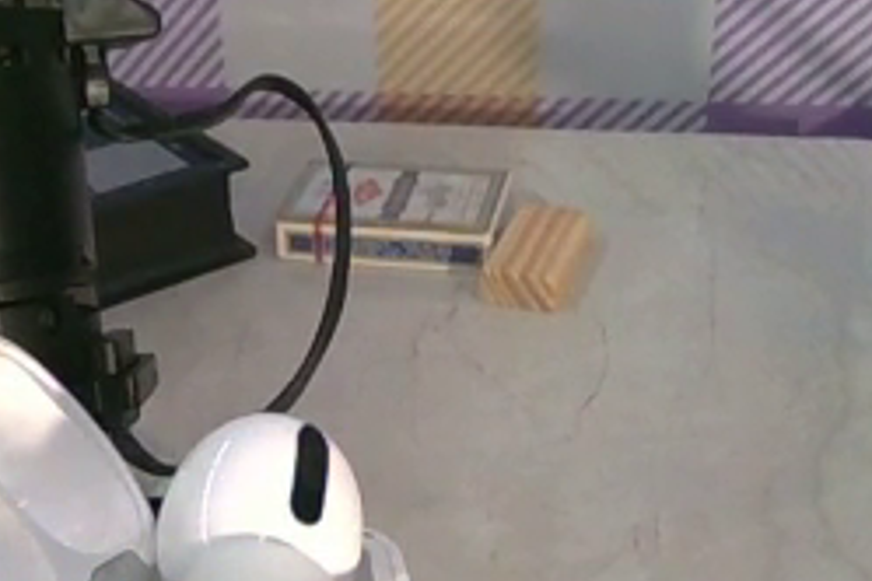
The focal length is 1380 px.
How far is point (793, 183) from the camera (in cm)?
59.6
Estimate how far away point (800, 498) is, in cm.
41.5
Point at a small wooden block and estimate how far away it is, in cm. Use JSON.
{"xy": [541, 264], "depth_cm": 52.7}
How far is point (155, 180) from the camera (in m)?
0.546
